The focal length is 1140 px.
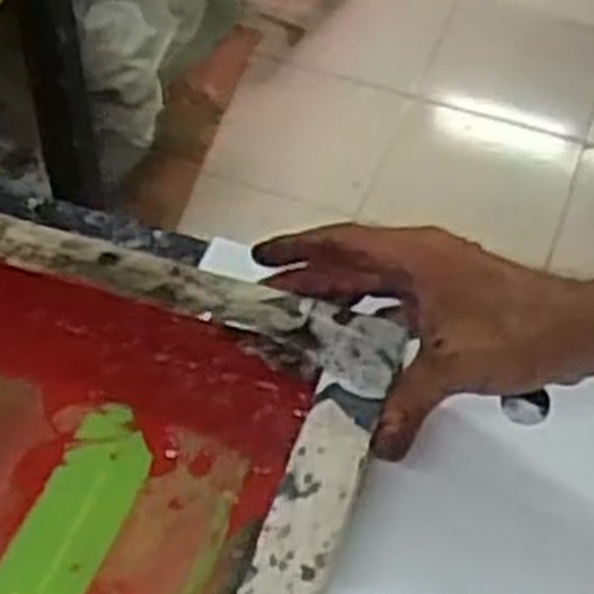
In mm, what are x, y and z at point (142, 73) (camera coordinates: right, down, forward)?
(-155, -225, 1151)

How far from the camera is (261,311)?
56.0 centimetres

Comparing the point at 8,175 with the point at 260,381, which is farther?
the point at 8,175

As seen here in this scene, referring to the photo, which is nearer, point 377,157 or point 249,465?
point 249,465

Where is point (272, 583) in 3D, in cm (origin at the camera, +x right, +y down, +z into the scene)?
(-1.0, 11.9, 47.2)

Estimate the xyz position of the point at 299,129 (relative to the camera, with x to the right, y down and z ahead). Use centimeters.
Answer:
(0.4, -26.8, 183.2)

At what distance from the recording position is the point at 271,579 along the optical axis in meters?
0.473

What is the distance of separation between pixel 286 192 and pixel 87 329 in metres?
1.215

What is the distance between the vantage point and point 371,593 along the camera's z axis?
0.514 metres

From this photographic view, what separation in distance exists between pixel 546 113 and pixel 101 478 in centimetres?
161.5

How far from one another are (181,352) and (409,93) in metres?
1.366

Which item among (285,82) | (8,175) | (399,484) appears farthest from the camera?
(285,82)

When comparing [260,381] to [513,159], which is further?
[513,159]

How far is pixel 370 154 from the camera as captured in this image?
1.866m

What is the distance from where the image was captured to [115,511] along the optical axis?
53.3 cm

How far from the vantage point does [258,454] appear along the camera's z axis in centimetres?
55.6

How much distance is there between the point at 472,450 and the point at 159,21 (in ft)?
2.594

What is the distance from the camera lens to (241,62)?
6.076 ft

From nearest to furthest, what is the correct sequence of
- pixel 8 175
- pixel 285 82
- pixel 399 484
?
pixel 399 484
pixel 8 175
pixel 285 82

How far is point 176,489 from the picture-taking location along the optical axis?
1.777 feet

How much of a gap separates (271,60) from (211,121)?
14.8 cm

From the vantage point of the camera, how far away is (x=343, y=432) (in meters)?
0.514

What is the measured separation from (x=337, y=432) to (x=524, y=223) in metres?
1.517
